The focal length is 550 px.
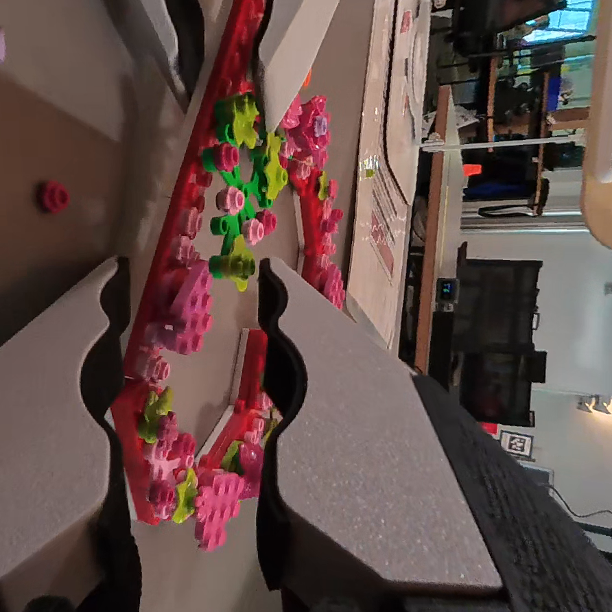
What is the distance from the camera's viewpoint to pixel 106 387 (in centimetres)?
10.1

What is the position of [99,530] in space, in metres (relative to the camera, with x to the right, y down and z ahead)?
(-0.027, 0.029, 0.067)

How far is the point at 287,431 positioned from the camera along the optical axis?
8.4 centimetres

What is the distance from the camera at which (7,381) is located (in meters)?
0.084

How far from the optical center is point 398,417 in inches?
3.54

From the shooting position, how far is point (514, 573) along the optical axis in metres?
0.070

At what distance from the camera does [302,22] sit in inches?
5.11

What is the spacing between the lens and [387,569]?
2.64 inches

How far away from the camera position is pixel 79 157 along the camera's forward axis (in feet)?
0.431

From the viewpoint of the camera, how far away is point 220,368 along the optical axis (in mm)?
215
